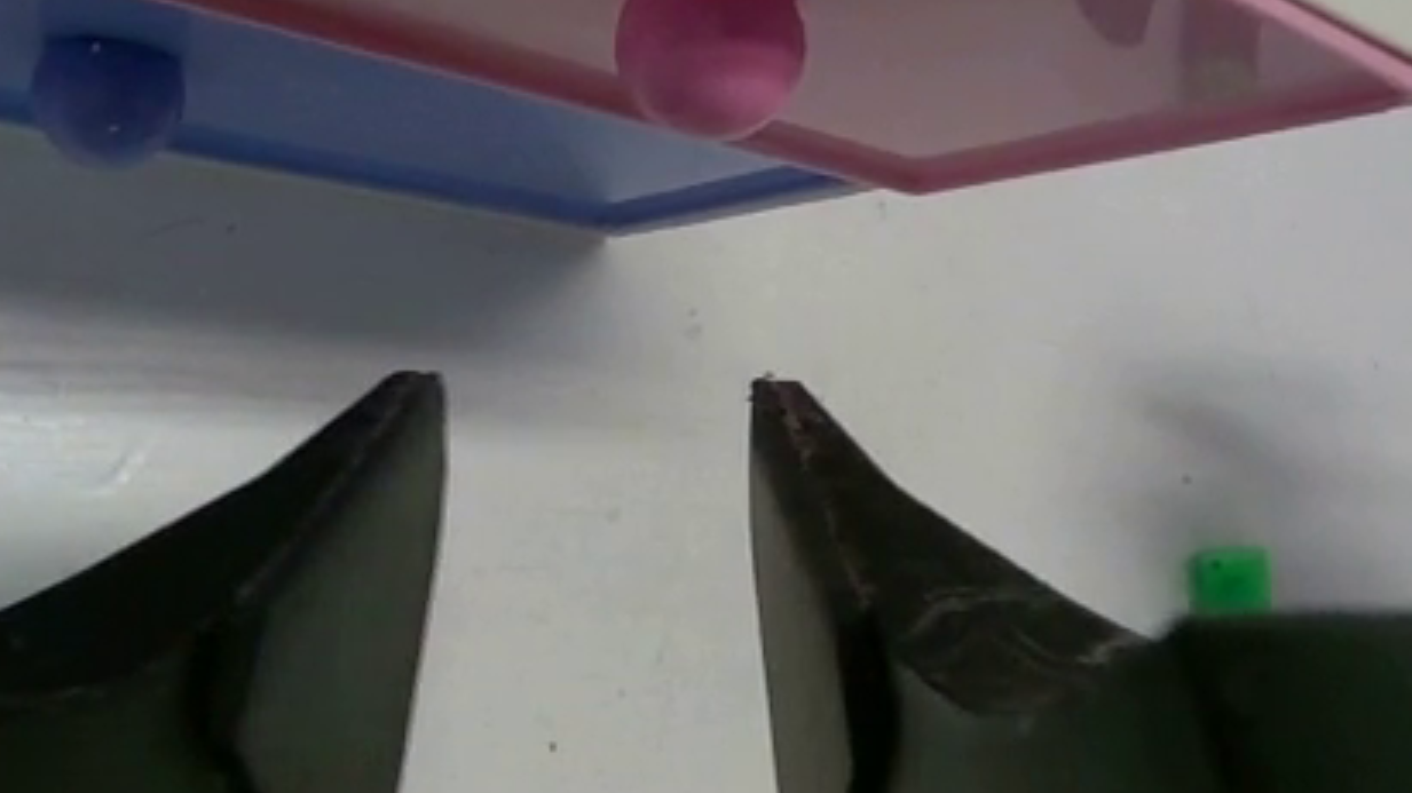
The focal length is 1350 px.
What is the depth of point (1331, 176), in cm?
50.0
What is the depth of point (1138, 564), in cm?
38.7
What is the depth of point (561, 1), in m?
0.143
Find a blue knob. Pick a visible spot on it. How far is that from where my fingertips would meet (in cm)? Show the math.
Where the fingertips would meet: at (592, 408), depth ≈ 14.9 cm
Blue knob: at (104, 90), depth ≈ 17.3 cm
Forward = object depth − fingertip depth = 17.3 − 14.9 = 2.4 cm
Right of the fingertips ≈ -6.3 cm
Down from the fingertips ≈ -3.8 cm
Distance = √(forward² + right² + down²) = √(2.4² + (-6.3)² + (-3.8)²) = 7.7 cm
